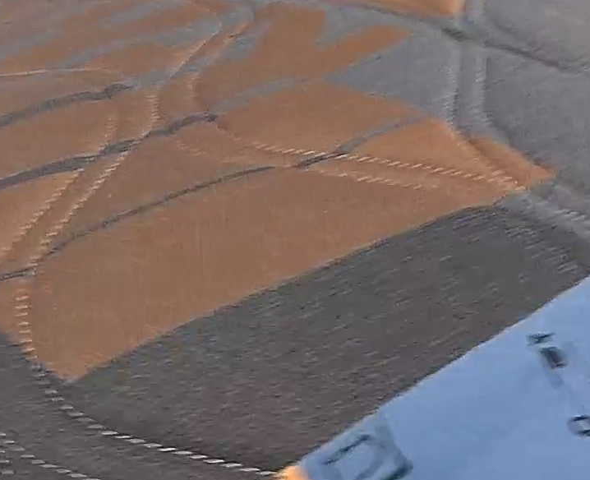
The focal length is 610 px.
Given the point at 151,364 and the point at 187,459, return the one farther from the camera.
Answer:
Of the pair the point at 151,364 and the point at 187,459, the one farther out is the point at 151,364.
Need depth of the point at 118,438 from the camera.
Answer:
The range from the camera to the point at 118,438 is 18.6 centimetres.
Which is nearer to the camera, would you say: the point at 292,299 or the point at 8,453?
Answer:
Depth-wise, of the point at 292,299 and the point at 8,453, the nearer is the point at 8,453.
